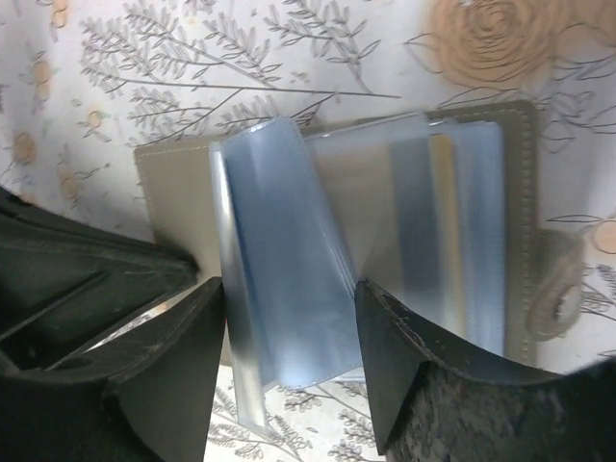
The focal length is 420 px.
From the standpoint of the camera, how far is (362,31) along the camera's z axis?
14.9cm

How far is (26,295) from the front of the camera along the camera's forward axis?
163 mm

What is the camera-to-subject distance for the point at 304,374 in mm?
157

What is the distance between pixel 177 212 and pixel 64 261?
0.166 feet

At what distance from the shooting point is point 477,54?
13.7 centimetres

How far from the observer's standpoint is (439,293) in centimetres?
14.7

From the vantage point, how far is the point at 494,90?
13.7 cm

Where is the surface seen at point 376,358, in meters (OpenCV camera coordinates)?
(0.018, 0.034, 0.111)

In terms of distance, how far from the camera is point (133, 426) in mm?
62

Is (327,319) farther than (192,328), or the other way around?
(327,319)

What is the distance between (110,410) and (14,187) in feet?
0.763

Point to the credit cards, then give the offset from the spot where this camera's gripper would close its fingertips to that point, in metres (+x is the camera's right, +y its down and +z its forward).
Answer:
(444, 226), offset (0.052, -0.021, -0.007)

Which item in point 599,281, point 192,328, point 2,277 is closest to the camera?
point 192,328

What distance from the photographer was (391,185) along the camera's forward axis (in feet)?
0.461

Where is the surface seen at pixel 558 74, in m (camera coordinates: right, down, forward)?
(0.077, -0.048, 0.130)

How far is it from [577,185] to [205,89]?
143 mm

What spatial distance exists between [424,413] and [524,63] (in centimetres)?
11.5

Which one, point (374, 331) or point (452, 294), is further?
point (452, 294)
